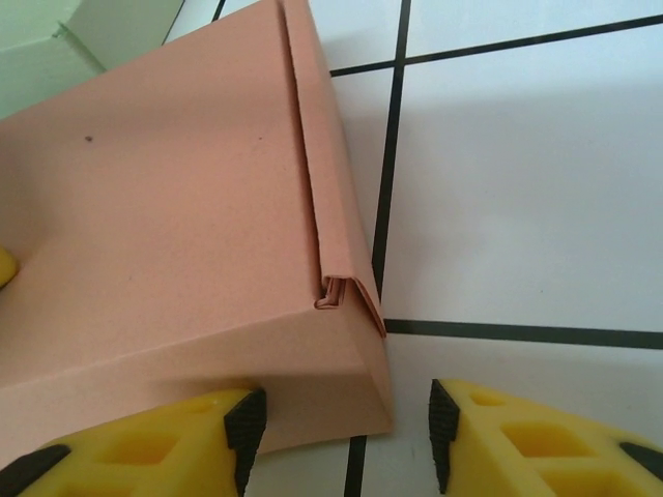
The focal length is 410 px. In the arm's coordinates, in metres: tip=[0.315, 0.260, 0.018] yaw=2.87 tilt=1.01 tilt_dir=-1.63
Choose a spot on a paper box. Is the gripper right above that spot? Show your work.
Paper box: at (180, 225)
Spot straight below the gripper: (340, 403)
Offset right in the image ≈ -0.026 m
Offset up in the image ≈ 0.035 m
Image right, in the arm's axes = (cos(yaw), sin(yaw)) = (cos(2.87), sin(2.87)) = (-0.963, 0.268)
Image up, in the arm's axes = (-sin(yaw), cos(yaw)) = (-0.268, -0.963)
Move = offset right × image right + offset up × image up = -0.026 × (-0.963, 0.268) + 0.035 × (-0.268, -0.963) = (0.016, -0.041) m
Target = tip + move = (0.315, 0.260) + (0.016, -0.041) = (0.331, 0.219) m
Distance to move = √(0.016² + (-0.041)²) = 0.044 m
Lined up (within 0.02 m)? 0.044 ≥ 0.02, so no
